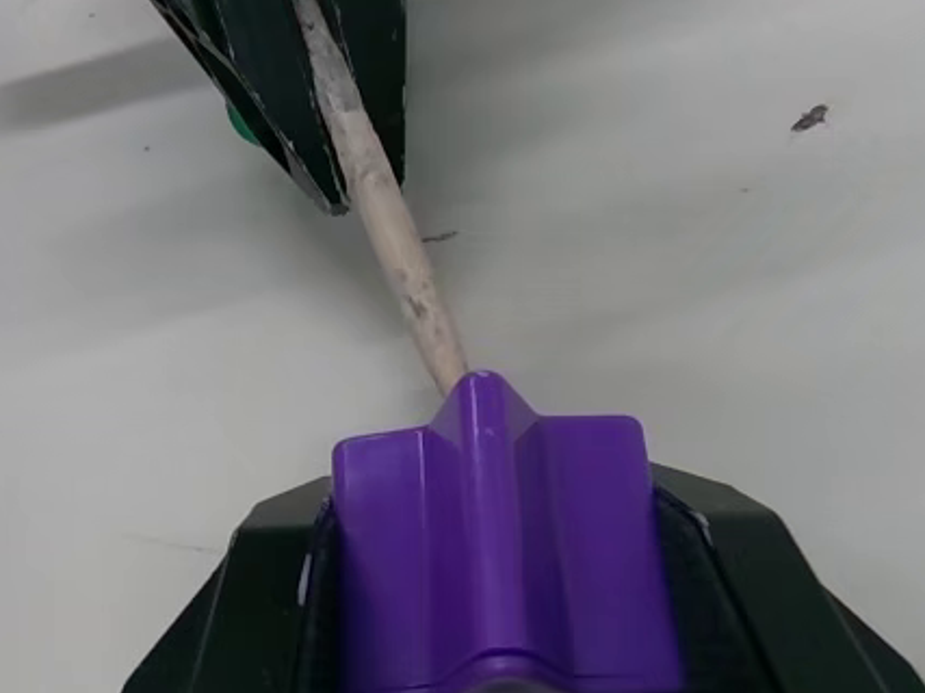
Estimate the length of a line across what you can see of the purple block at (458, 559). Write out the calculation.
Physical size ≈ 2.9 cm
Edges: (343, 565), (657, 550)
Apparent size = √((657 - 343)² + (565 - 550)²) = 314 px
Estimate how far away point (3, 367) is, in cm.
12.4
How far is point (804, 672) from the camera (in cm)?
6.1
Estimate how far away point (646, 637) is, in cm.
7.4
